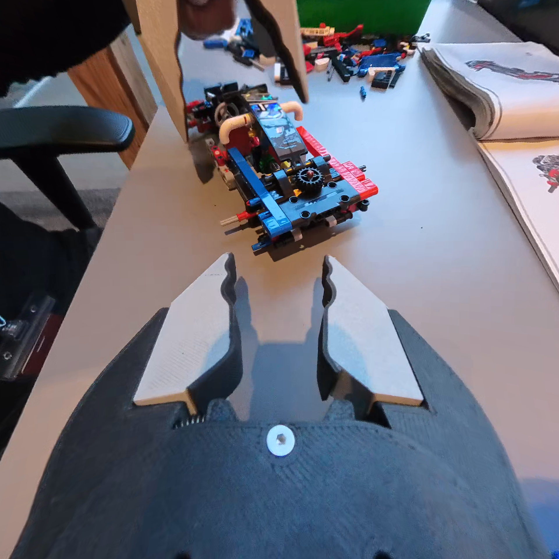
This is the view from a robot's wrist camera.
### Find the difference in distance from the camera, the spot at (354, 294) versus the spot at (420, 442).
Options: 4.7cm | 2.4cm
4.7cm

### Estimate the camera's range to the spot at (197, 166).
Options: 40.0cm | 26.1cm | 11.1cm | 17.0cm
26.1cm

### What's the straight distance from the spot at (420, 442) over to the spot at (182, 350)?
Options: 25.8cm | 10.6cm | 16.5cm | 6.8cm
6.8cm

### Could you check if the spot at (182, 350) is closer to the camera than 6cm?
Options: No | Yes
No

### What is the distance between the spot at (256, 388) and the spot at (354, 294), measured point to point?
Options: 6.3cm | 9.6cm | 14.5cm
9.6cm

### The spot at (256, 388) — depth?
Options: 3.6cm | 1.7cm | 7.4cm | 15.3cm
15.3cm

### Does the spot at (268, 244) lie beyond 30cm of the camera?
Options: Yes | No
No

